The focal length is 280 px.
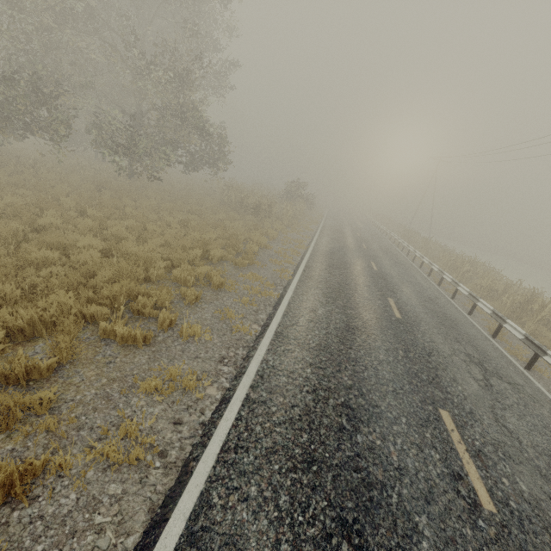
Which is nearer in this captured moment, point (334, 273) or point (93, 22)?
point (334, 273)

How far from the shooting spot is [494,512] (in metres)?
3.57

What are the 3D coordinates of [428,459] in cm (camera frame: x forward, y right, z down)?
(408, 226, 272)

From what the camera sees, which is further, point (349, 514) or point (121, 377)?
point (121, 377)

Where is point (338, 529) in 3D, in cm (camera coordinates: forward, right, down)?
(296, 68, 273)

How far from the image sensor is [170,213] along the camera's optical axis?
47.6ft

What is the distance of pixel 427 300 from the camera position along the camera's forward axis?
1186cm

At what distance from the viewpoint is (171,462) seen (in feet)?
11.0

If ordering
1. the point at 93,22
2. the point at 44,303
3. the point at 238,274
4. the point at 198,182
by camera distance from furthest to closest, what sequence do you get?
the point at 198,182
the point at 93,22
the point at 238,274
the point at 44,303

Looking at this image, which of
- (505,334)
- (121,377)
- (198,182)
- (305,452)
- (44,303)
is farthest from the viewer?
(198,182)

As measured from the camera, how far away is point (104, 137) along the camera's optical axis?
51.6 feet

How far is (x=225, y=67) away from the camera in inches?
802

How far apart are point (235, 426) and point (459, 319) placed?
10.4 metres

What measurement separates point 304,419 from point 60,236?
8415mm

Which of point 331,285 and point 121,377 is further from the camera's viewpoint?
point 331,285

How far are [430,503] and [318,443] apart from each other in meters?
1.50

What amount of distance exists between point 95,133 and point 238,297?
48.9 ft

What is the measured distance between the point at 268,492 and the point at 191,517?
2.78 ft

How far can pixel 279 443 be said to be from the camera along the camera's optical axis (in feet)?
12.3

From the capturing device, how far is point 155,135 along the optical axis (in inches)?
699

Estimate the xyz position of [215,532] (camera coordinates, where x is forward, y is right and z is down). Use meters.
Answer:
(2.71, -0.59, 2.53)

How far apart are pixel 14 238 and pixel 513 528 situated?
1141 cm
